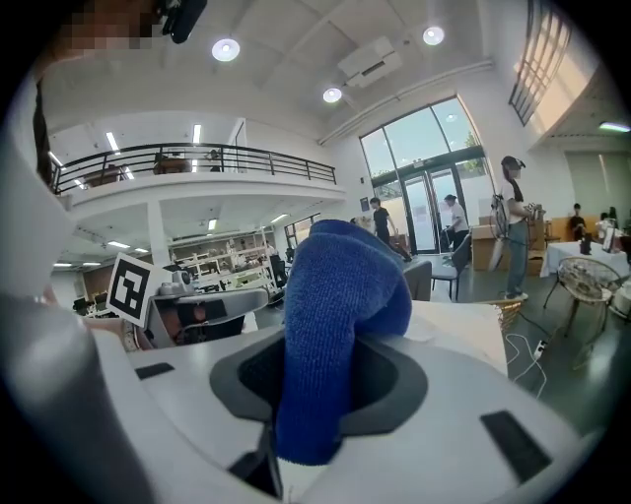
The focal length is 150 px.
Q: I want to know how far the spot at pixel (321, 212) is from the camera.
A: 5.99 m
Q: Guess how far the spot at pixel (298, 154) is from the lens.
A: 4.23 m
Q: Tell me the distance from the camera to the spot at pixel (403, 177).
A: 3.78 m
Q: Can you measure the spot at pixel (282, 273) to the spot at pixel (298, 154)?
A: 3.74 m
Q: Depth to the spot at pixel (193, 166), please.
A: 2.53 m
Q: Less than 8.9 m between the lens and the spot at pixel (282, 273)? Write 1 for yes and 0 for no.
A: 1
